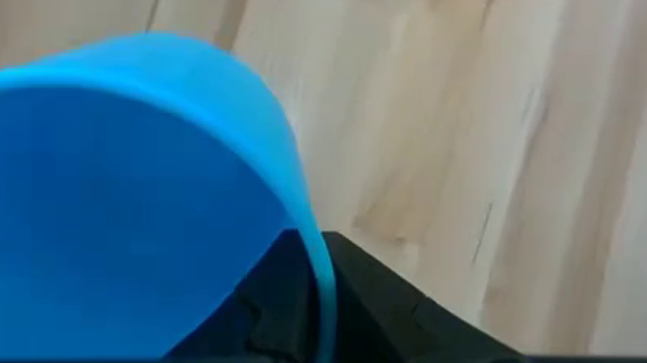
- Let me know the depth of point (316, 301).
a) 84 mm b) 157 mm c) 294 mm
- a
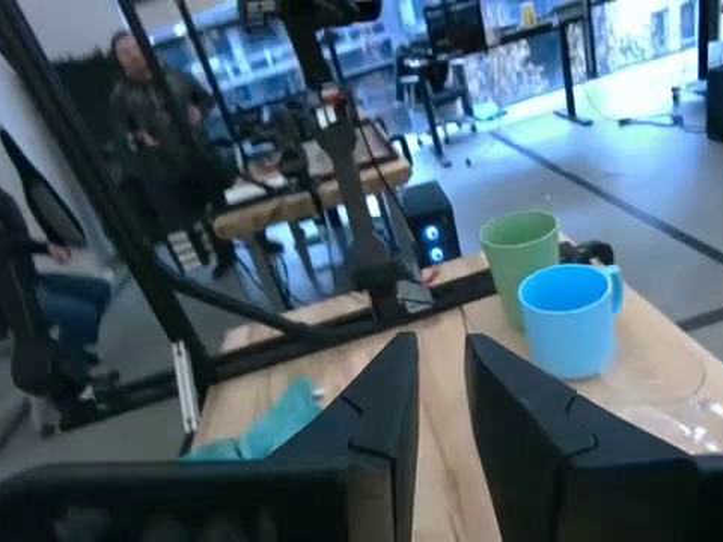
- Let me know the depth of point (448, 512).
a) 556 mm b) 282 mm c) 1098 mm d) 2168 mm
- a
